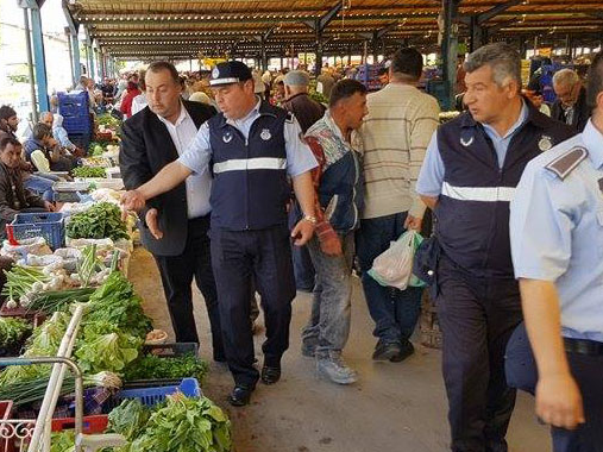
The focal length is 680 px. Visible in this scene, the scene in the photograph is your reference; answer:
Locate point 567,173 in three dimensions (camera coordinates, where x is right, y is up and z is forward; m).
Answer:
(0.78, 0.15, 2.01)

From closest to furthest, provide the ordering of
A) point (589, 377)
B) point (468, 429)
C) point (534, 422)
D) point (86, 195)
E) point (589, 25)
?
point (589, 377)
point (468, 429)
point (534, 422)
point (86, 195)
point (589, 25)

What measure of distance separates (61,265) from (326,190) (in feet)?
6.84

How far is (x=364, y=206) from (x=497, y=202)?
1.56m

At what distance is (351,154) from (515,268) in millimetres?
2069

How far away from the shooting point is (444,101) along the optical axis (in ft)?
35.5

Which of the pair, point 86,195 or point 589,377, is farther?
point 86,195

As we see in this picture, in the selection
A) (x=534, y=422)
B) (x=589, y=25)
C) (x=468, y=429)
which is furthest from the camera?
(x=589, y=25)

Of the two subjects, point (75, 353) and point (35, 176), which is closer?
point (75, 353)

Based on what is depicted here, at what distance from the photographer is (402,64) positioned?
13.7ft

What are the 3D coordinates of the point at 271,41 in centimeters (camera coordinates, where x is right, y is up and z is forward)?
(-113, 697, 2552)

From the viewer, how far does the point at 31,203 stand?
6.70m

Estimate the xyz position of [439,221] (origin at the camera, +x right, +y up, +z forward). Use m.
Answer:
(0.61, 0.02, 3.01)

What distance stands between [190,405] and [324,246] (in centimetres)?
137

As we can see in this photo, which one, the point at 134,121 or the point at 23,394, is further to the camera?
the point at 134,121

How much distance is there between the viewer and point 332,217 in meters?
4.04

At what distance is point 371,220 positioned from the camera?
430 centimetres

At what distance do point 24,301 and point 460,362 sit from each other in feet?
9.32

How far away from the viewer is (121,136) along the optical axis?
3.94 metres

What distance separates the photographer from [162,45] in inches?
1044

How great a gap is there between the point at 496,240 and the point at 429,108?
162 centimetres

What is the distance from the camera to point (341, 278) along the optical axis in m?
4.07

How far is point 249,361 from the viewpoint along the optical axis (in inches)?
153
